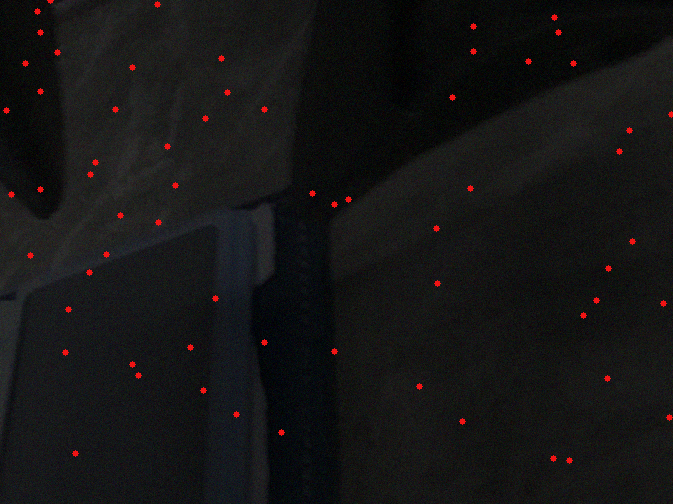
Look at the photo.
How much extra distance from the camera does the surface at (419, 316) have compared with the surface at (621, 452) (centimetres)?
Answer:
~2.5cm
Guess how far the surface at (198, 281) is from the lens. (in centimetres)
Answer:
~16.8cm
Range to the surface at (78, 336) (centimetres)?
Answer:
~17.7cm
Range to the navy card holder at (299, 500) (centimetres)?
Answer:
~14.2cm
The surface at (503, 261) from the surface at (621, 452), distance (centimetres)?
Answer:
~3.7cm
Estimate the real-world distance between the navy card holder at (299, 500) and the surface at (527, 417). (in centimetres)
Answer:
~3.7cm
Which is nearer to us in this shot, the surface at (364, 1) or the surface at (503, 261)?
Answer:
The surface at (364, 1)
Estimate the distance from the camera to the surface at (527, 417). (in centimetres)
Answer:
~14.2cm
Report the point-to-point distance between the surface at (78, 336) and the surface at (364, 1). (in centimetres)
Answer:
~10.1cm
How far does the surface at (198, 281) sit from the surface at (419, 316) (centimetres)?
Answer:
~4.2cm
